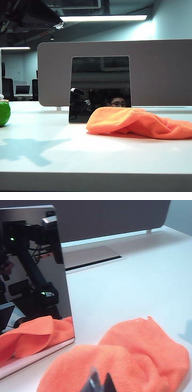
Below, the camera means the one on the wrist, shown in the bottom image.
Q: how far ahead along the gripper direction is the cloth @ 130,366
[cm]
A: About 17.6cm along the axis.
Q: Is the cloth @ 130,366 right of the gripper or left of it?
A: Looks like right.
